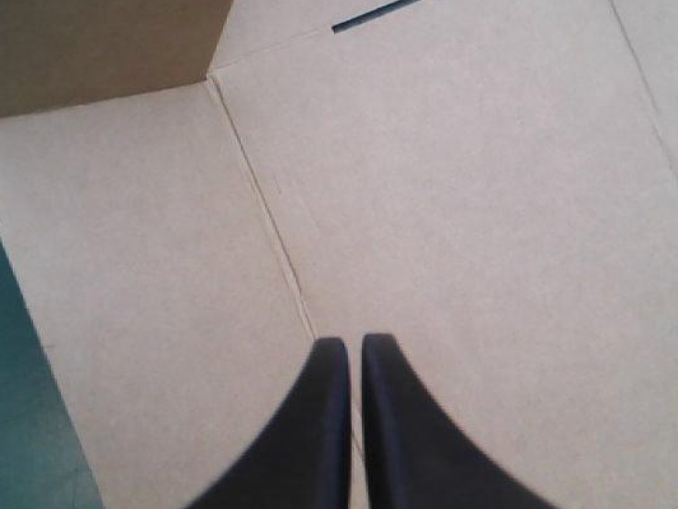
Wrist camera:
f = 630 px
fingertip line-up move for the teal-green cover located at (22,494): Left 14 cm and down 14 cm
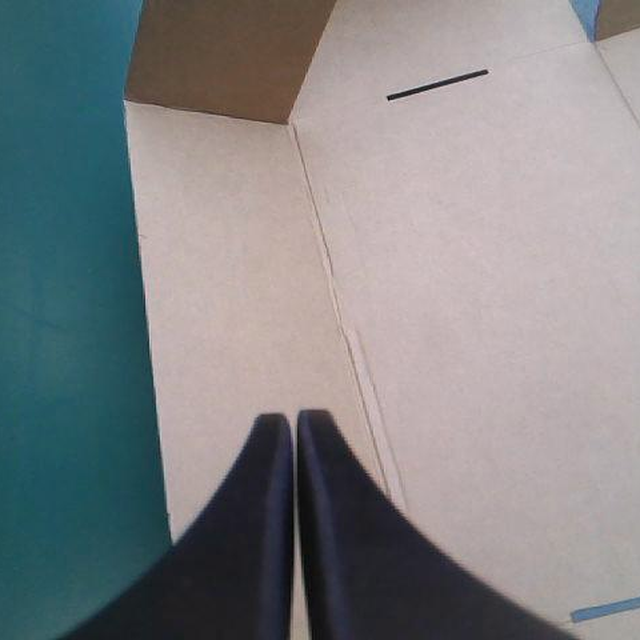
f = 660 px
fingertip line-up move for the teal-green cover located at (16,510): Left 13 cm and down 15 cm
